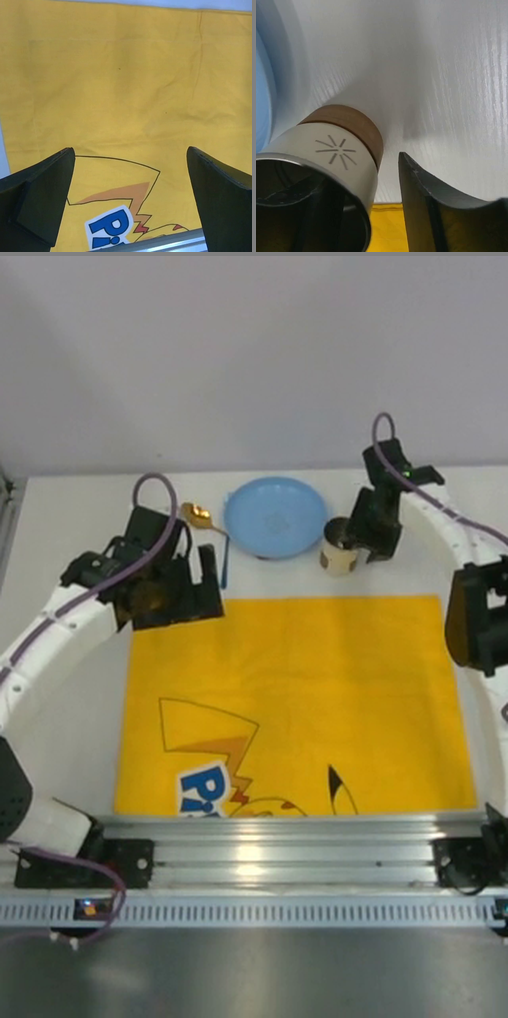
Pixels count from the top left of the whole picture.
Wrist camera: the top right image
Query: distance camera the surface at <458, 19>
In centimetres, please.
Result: 11.8 cm.
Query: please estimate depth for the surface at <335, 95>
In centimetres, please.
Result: 16.0 cm.
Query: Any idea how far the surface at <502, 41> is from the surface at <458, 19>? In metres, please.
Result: 0.028 m.
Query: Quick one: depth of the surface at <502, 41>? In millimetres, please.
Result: 118 mm.
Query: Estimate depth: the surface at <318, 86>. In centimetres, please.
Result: 16.0 cm.
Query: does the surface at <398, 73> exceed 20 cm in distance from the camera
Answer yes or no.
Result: No.
